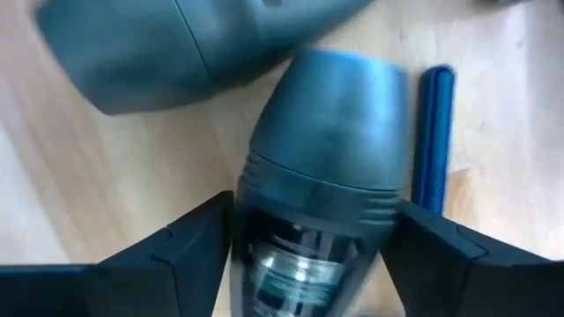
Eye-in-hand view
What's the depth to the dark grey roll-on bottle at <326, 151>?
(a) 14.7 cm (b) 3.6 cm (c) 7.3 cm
(c)
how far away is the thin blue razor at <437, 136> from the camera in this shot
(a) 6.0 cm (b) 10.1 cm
(b)
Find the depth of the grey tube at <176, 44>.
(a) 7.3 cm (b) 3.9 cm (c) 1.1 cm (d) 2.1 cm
(a)
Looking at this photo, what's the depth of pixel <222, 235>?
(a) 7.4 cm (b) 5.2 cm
(a)
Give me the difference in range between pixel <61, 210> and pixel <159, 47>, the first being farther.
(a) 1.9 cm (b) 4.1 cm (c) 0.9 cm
(b)
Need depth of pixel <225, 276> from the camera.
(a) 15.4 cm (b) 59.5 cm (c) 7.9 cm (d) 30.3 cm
(c)
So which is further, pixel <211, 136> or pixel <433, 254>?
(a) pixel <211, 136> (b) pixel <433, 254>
(a)
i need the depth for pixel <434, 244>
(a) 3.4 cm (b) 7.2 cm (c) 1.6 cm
(b)
